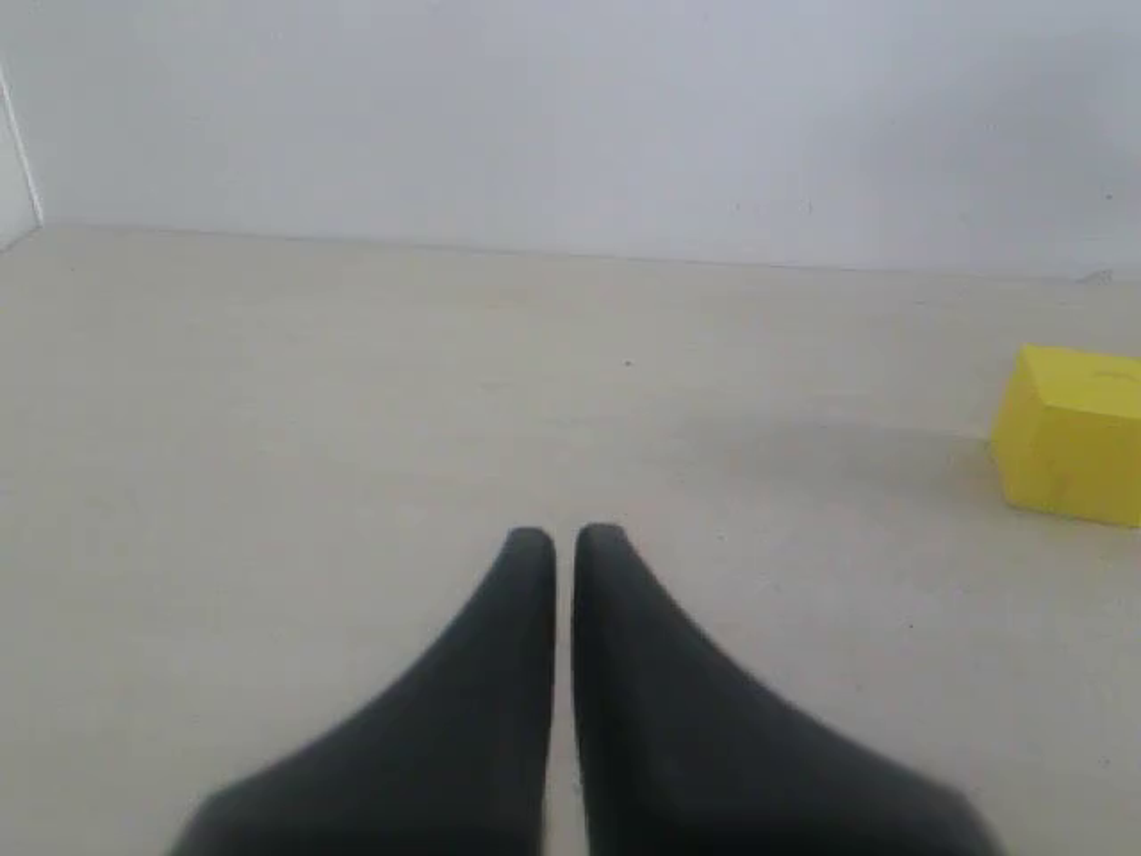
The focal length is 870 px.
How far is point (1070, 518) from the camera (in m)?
0.43
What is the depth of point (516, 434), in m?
0.48
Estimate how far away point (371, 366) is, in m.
0.54
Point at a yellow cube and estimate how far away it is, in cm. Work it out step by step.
Position in the image: (1070, 439)
Edges: (1061, 514), (1080, 349)
Span in pixels = √((1080 - 1061)² + (514 - 349)²) = 166 px
Real span ≈ 8.4 cm
Distance from the camera = focal length · real span / span in pixels = 870 · 8.4 / 166 = 44.0 cm
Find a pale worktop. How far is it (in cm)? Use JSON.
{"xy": [270, 446], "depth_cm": 46.1}
